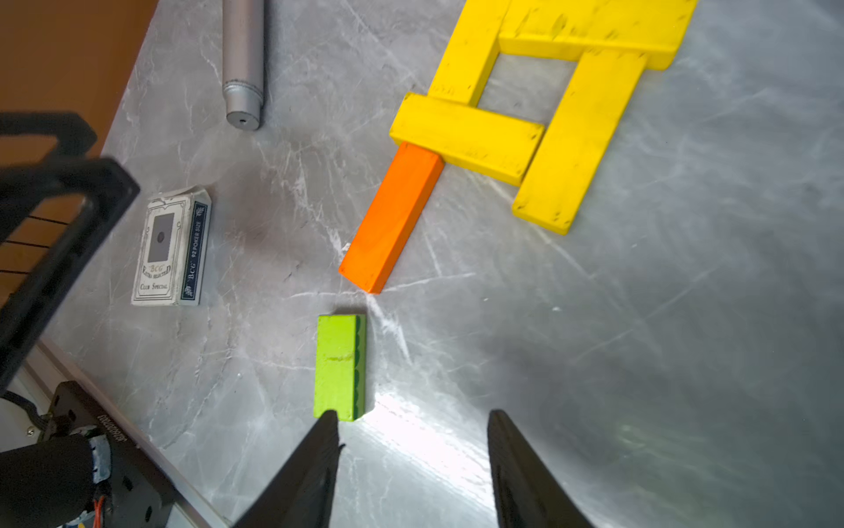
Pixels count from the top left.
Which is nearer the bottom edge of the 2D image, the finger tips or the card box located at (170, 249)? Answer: the finger tips
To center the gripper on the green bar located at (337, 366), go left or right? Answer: left
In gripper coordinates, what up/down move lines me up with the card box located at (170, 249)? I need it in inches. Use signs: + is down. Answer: 0.8
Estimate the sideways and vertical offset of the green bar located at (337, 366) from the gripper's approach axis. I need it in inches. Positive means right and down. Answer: (-1.9, 2.0)
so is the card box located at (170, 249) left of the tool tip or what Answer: yes
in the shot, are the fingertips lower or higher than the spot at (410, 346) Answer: lower
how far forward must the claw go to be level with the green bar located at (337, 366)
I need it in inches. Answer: 2.9
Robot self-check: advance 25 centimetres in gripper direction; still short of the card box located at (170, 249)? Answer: no
